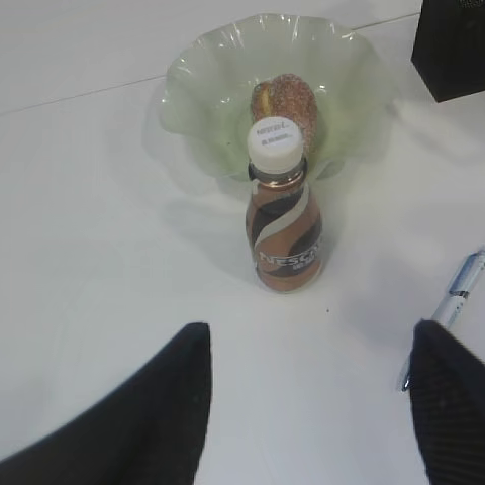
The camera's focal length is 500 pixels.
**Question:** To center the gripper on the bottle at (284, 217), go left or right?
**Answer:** My answer: left.

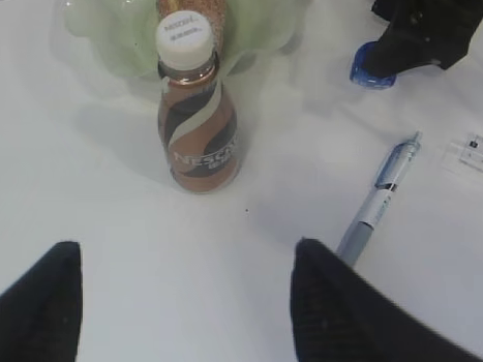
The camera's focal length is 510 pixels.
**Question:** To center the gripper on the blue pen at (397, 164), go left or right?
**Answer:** My answer: right.

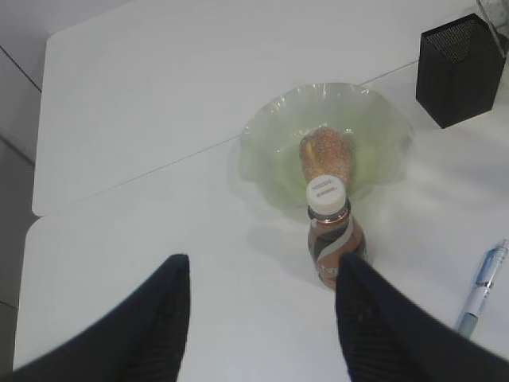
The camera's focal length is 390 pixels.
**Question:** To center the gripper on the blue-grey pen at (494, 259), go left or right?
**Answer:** My answer: right.

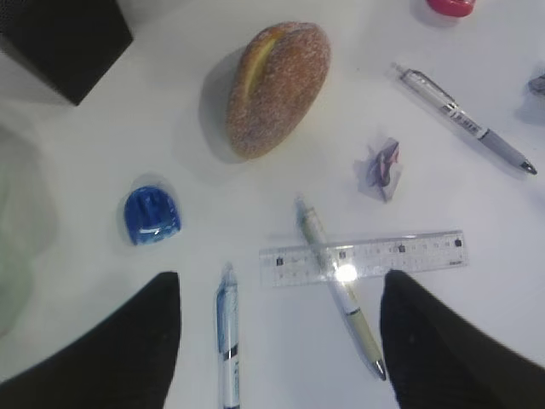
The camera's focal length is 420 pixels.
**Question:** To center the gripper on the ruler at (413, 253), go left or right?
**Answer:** My answer: right.

